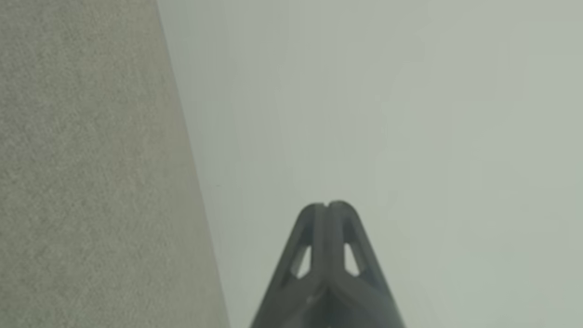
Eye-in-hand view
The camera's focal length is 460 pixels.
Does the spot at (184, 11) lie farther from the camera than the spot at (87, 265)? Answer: yep
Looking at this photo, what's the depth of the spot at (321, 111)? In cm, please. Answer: 61.6
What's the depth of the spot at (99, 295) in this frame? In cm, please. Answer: 25.6
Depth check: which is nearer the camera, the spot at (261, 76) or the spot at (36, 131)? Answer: spot at (36, 131)
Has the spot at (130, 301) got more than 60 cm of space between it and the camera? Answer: nope
